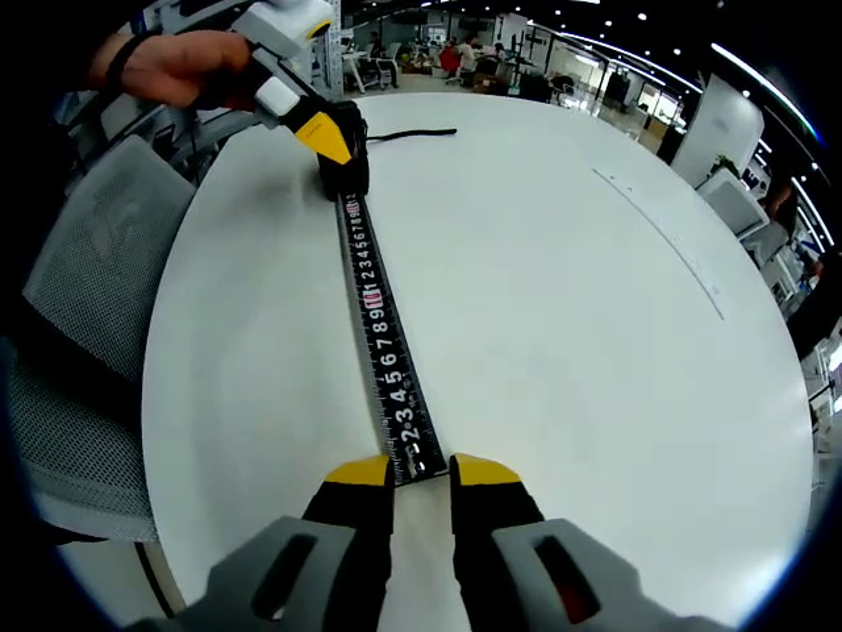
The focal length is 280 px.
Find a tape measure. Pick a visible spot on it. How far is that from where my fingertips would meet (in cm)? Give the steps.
Where the fingertips would meet: at (434, 452), depth ≈ 12.5 cm
Tape measure: at (411, 441), depth ≈ 11.5 cm
Forward = object depth − fingertip depth = 11.5 − 12.5 = -1.0 cm
Right of the fingertips ≈ -1.0 cm
Down from the fingertips ≈ -1.0 cm
Total distance = √(forward² + right² + down²) = √((-1.0)² + (-1.0)² + (-1.0)²) = 1.7 cm
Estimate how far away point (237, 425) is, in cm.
12.4
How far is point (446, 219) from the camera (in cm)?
21.8
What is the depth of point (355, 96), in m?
2.78
